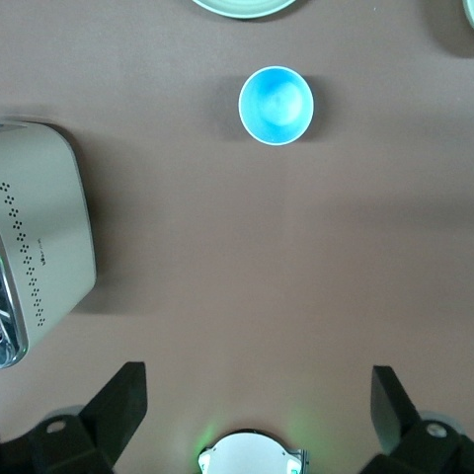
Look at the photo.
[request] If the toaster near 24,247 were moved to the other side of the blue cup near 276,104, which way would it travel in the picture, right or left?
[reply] Right
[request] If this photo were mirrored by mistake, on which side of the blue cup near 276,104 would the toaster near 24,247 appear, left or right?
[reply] Right
